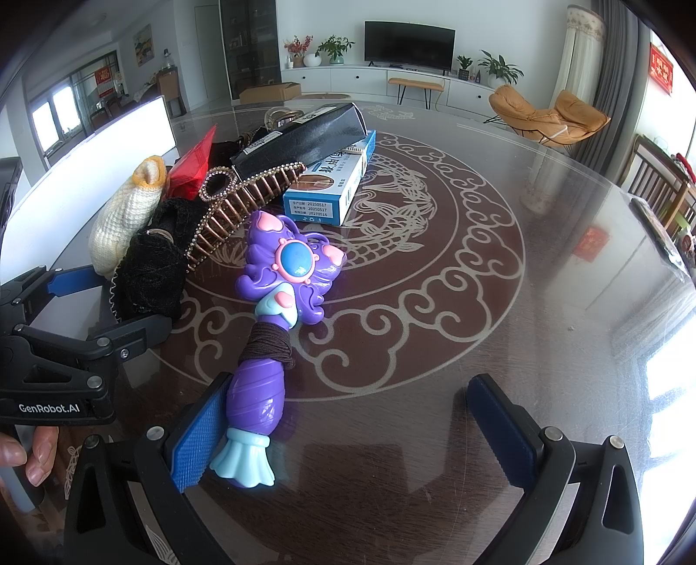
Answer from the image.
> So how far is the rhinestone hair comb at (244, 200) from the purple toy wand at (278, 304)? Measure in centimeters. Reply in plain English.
Roughly 9.2 cm in a straight line.
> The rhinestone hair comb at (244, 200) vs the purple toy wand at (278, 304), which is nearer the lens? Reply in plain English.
Pretty sure it's the purple toy wand.
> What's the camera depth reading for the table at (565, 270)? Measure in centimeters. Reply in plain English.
Approximately 15.6 cm.
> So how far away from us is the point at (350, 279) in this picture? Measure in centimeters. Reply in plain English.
Looks like 14.8 cm.
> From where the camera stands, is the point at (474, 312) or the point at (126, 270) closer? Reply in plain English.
the point at (126, 270)
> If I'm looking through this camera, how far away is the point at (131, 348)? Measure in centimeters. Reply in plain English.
Estimated at 9.7 cm.
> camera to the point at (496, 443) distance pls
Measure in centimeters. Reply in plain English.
It's about 7.6 cm away.
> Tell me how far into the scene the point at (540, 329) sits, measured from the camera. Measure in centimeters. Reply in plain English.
Maybe 12.8 cm.
